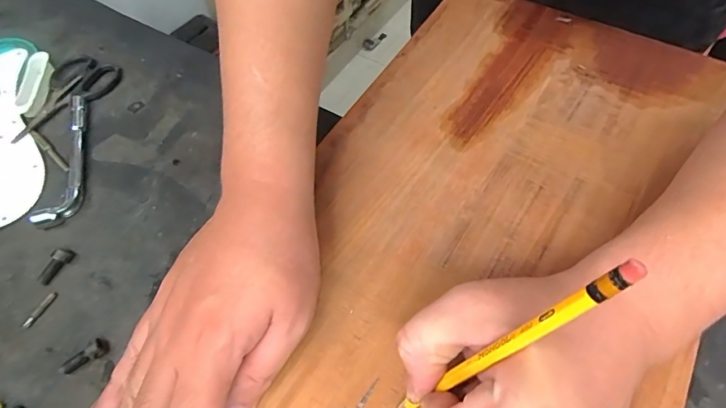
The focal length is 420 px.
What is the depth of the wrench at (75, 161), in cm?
36.6
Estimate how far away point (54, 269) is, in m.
0.310
